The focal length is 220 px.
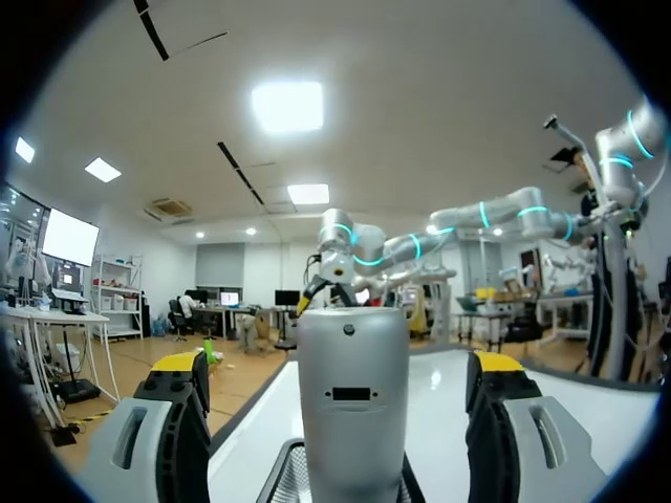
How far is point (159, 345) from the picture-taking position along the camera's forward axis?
2769mm

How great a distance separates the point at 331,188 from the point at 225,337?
151.37 inches

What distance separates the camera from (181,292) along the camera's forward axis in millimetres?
4308

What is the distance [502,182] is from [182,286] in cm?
693.5

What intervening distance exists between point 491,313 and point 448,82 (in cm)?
221.5

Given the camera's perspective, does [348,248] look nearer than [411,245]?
Yes

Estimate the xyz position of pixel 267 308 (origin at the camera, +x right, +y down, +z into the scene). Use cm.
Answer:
(-157.4, 107.5, 455.3)

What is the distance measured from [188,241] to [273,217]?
2.625 meters

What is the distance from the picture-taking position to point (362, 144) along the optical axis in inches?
90.14

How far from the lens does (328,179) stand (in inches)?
120.21

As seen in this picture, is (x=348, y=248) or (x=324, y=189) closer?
(x=348, y=248)

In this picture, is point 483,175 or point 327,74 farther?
point 483,175

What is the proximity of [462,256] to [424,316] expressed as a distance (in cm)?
184.0

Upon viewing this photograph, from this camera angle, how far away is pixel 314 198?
140.84 inches

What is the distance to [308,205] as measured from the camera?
3.887 m

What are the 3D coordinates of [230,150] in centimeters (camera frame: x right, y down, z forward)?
(-130.0, -128.0, 215.7)

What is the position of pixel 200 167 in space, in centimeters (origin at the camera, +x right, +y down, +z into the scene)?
(-185.1, -121.8, 233.5)

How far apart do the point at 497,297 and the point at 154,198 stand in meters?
6.884

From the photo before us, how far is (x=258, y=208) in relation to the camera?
378.6 cm

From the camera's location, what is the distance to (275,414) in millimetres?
297

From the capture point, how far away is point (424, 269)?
7.182 ft

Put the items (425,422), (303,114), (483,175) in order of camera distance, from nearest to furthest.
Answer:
(425,422), (303,114), (483,175)

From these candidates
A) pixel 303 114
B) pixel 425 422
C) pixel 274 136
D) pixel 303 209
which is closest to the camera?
pixel 425 422
